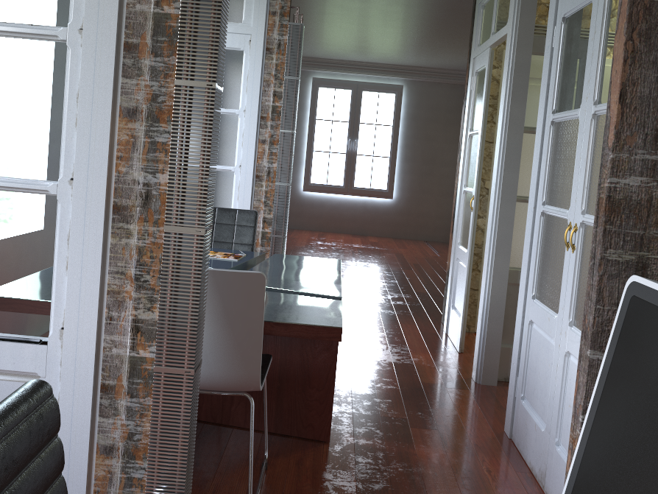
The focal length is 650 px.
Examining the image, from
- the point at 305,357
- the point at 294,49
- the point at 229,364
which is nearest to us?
the point at 229,364

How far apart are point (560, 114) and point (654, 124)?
129 centimetres

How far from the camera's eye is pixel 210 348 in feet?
7.49

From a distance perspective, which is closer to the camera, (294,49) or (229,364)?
(229,364)

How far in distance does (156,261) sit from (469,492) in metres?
1.71

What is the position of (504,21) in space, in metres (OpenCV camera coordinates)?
(1.14, -1.46, 4.14)

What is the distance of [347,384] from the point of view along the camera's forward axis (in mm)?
3902

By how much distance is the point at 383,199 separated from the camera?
11467 millimetres

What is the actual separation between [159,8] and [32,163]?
566 mm

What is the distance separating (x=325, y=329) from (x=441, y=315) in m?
3.46

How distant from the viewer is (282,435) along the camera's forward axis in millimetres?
3142

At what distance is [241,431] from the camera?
3.15 m

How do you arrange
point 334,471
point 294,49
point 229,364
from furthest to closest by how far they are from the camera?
point 294,49 → point 334,471 → point 229,364

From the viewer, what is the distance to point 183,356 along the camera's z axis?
6.04 ft

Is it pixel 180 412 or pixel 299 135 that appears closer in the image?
pixel 180 412

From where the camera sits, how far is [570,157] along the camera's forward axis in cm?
279

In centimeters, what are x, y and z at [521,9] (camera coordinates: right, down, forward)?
(115, -142, 380)

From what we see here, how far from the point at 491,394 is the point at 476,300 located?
4.90 ft

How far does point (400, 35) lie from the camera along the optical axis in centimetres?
844

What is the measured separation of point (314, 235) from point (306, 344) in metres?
7.88

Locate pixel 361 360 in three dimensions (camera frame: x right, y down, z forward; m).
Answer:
(0.21, 0.75, 4.39)

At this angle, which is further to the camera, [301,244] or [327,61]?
[327,61]

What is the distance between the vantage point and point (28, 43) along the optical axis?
179 cm
